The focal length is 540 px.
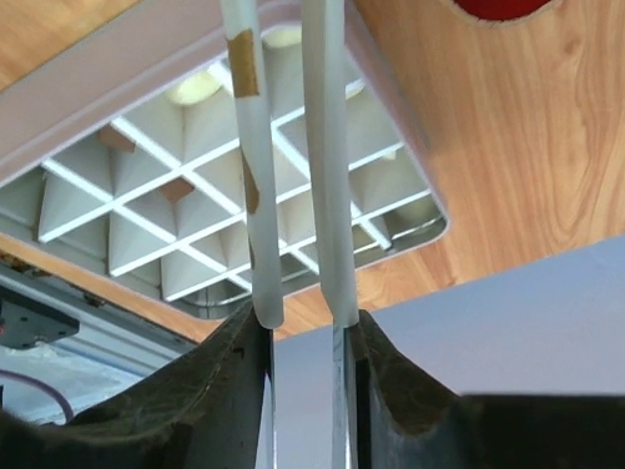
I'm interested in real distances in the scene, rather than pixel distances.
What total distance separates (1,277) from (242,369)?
0.357m

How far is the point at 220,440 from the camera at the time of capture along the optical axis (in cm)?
9.0

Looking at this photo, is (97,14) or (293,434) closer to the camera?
(97,14)

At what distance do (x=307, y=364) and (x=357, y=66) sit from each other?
1.463 feet

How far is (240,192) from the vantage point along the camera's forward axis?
10.38 inches

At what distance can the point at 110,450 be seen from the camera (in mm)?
47

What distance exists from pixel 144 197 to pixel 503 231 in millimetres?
296

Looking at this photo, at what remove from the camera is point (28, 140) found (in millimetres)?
221

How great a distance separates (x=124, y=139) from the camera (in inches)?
9.74

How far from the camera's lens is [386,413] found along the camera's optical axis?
0.231 ft

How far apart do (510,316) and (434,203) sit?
280 mm

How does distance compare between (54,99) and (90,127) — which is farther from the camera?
(54,99)

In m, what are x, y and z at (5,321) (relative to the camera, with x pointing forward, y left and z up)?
(0.430, 0.245, -0.070)

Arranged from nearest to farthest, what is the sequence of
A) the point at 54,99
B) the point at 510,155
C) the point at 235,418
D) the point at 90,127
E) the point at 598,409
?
the point at 598,409 < the point at 235,418 < the point at 90,127 < the point at 54,99 < the point at 510,155

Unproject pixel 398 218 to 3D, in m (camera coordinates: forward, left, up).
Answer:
(0.323, -0.052, 0.009)

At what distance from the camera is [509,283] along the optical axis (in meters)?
0.545

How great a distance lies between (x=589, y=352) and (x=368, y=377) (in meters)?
0.484

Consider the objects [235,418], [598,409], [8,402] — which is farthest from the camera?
[8,402]

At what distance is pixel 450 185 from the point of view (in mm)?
371

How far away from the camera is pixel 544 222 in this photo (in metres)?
0.439

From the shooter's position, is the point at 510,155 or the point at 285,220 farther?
the point at 510,155

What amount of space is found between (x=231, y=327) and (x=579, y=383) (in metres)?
0.465

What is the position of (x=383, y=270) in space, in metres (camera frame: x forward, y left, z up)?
(0.468, -0.063, -0.031)
